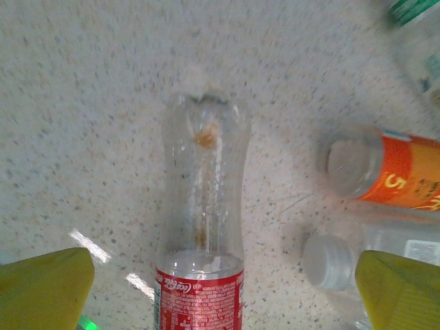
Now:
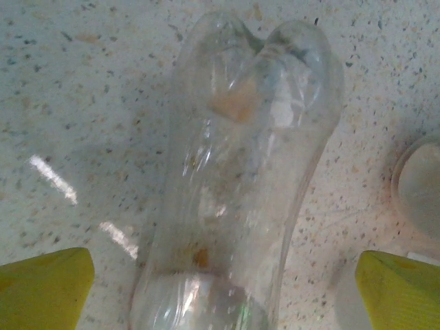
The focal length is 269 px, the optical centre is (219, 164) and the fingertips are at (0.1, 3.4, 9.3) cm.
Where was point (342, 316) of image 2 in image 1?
[316, 280]
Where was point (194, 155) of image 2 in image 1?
[186, 170]
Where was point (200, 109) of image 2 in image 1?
[186, 143]
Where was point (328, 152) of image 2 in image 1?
[273, 157]
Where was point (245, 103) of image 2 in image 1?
[210, 136]
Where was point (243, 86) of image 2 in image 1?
[207, 126]
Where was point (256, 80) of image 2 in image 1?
[211, 121]
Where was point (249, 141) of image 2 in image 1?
[217, 158]
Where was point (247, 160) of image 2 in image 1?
[217, 169]
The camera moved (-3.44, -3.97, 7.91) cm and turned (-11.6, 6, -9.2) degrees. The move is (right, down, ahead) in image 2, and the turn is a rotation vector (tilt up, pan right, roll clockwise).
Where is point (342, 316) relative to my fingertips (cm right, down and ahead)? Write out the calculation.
Same point in image 1: (316, 280)
Lens distortion: small
Corrected for the turn = (316, 280) rotated by (11.6, -6, 9.2) degrees = (266, 228)
Disparity in y = 228 - 316 = -88 px
Pixels from centre = 228 - 164 = 64 px
Depth = (focal length * move down - pixels from centre * move ahead) / disparity = (269 * (-3.97) - 64 * 7.91) / (-88) = (-1067.93 - 506.24) / (-88) = -1574.17 / (-88) = 17.9 cm
Right of the camera = (x - centre x) * depth / focal length = (342 - 219) * 17.9 / 269 = 8.2 cm
Down from the camera = (y - centre y) * depth / focal length = (316 - 164) * 17.9 / 269 = 10.1 cm
From the fingertips = (right, down, depth) - fingertips = (8.2, 10.1, 17.9) - (0.1, 3.4, 9.3) = (8.1, 6.7, 8.6) cm
Between the fingers? no
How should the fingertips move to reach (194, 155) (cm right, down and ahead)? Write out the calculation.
Same point in image 1: (186, 170)
Lens distortion: small
Corrected for the turn = (186, 170) rotated by (11.6, -6, 9.2) degrees = (160, 107)
Disparity in y = 107 - 155 = -48 px
Pixels from centre = 107 - 164 = -57 px
Depth = (focal length * move down - pixels from centre * move ahead) / disparity = (269 * (-3.97) - (-57) * 7.91) / (-48) = (-1067.93 - (-450.87)) / (-48) = -617.06 / (-48) = 12.9 cm
Right of the camera = (x - centre x) * depth / focal length = (194 - 219) * 12.9 / 269 = -1.2 cm
Down from the camera = (y - centre y) * depth / focal length = (155 - 164) * 12.9 / 269 = -0.4 cm
From the fingertips = (right, down, depth) - fingertips = (-1.2, -0.4, 12.9) - (0.1, 3.4, 9.3) = (-1.3, -3.8, 3.6) cm
Between the fingers? no
